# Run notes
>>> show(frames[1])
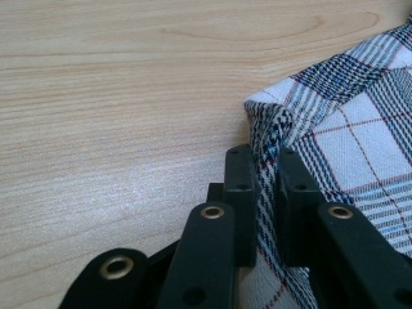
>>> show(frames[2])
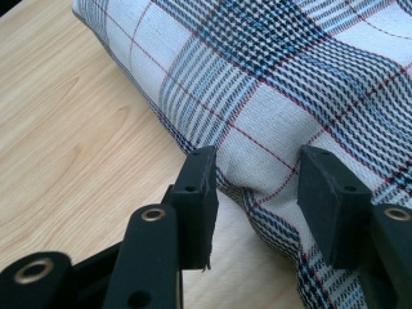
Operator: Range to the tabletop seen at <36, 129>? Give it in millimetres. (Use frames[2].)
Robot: 221
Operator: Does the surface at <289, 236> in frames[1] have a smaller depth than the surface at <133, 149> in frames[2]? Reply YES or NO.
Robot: YES
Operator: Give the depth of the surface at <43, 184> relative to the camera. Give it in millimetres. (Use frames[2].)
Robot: 195
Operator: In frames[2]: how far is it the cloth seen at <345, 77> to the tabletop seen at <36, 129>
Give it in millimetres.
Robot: 215
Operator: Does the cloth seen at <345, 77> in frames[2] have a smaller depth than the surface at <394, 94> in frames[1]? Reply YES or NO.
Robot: YES
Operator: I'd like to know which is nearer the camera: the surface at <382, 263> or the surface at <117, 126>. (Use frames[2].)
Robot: surface at <382, 263>
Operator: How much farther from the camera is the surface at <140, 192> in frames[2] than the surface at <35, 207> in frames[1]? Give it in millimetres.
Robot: 56
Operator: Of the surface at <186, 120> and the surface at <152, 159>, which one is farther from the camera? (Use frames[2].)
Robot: surface at <152, 159>
